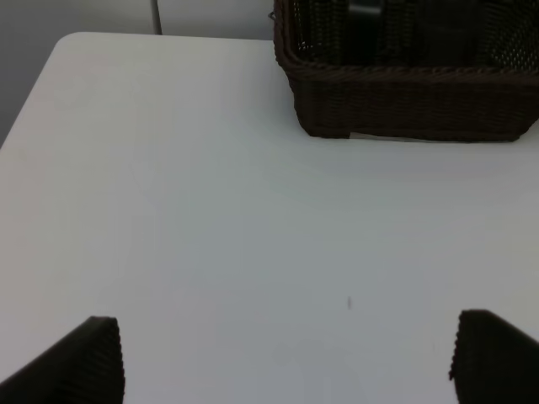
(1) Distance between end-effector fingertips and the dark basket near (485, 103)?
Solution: 16.9 inches.
